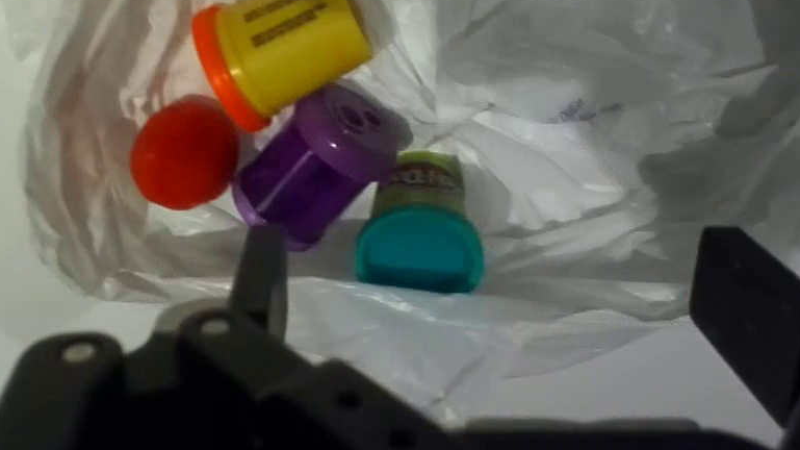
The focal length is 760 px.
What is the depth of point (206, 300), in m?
0.308
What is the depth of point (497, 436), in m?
0.094
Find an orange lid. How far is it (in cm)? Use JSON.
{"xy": [242, 113], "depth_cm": 27.9}
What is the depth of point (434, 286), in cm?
30.2
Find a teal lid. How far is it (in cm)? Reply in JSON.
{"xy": [417, 245], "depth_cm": 29.5}
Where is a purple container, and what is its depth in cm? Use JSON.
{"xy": [330, 154], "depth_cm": 28.8}
